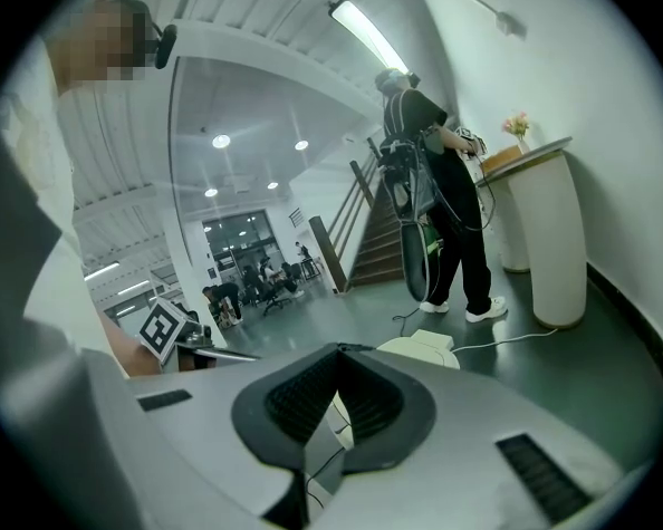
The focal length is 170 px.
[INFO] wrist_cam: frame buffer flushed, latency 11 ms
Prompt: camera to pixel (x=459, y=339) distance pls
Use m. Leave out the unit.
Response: 0.76

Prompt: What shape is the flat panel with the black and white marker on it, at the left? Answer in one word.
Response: Square

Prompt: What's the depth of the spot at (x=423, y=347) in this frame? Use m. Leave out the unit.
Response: 0.36

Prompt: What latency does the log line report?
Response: The log line reports a latency of 11 ms.

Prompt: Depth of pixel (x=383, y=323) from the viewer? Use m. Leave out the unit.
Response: 1.36

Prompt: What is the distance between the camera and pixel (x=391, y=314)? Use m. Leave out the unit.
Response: 1.43

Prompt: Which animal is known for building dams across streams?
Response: The beaver

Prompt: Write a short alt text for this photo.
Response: A person wearing a headset and a backpack rig stands at a pale desk near a staircase, seen from behind a gripper.

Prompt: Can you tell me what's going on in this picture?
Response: A fisheye view over a gripper shows a person in dark clothes with gear on their back standing at a desk with flowers, while other people are busy in the background of a large room.

